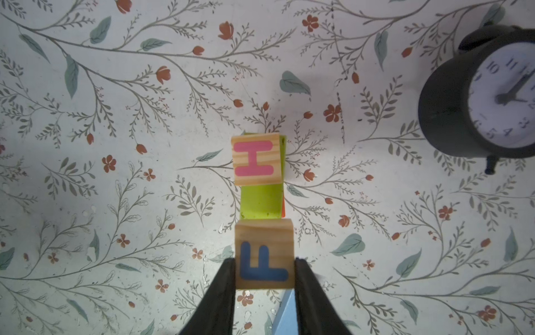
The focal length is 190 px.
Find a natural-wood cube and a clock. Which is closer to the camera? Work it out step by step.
Natural-wood cube: at (262, 237), depth ≈ 9.1 cm
Clock: at (476, 105), depth ≈ 14.8 cm
Compare the depths: 9.1 < 14.8
Answer: natural-wood cube
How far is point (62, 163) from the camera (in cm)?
20.2
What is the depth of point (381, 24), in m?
0.17
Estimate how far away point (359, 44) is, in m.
0.17
